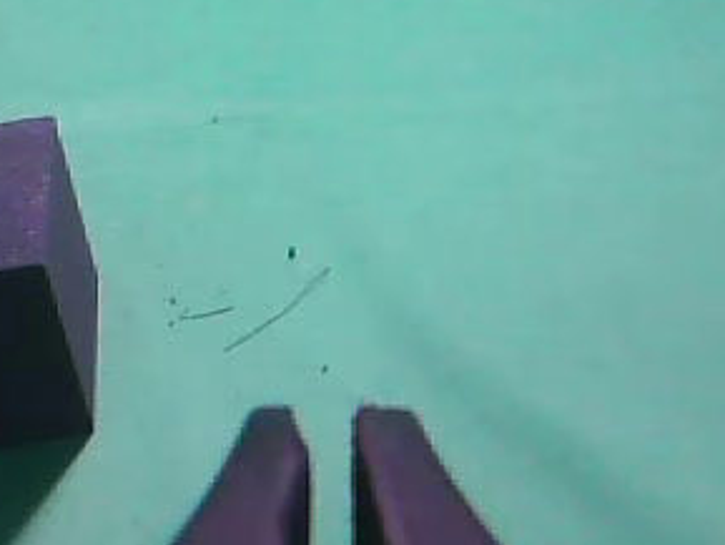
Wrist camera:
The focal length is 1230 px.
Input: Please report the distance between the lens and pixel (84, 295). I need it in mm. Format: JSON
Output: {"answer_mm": 309}
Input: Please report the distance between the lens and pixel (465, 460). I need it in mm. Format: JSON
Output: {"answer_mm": 285}
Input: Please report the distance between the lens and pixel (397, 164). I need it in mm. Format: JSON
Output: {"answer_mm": 358}
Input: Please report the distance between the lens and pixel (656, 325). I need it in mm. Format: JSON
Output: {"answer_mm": 309}
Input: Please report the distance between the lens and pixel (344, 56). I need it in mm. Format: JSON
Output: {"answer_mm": 399}
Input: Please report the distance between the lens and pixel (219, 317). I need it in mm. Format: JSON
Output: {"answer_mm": 320}
